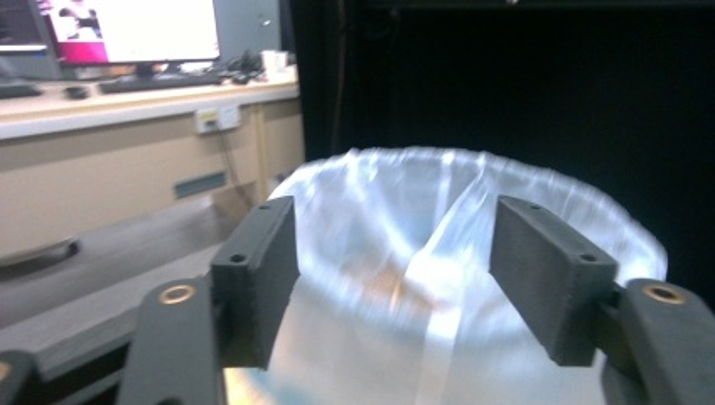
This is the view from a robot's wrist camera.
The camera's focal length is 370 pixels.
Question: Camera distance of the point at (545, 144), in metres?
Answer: I'd say 1.037 m.

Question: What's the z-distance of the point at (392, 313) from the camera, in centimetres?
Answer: The depth is 15.5 cm.

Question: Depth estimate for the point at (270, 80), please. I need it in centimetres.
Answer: About 161.6 cm.

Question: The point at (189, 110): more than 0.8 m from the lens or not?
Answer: Yes.

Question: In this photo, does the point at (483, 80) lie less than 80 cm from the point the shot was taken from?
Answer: No.

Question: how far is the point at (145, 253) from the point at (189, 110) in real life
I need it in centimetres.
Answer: 75.5 cm or so.

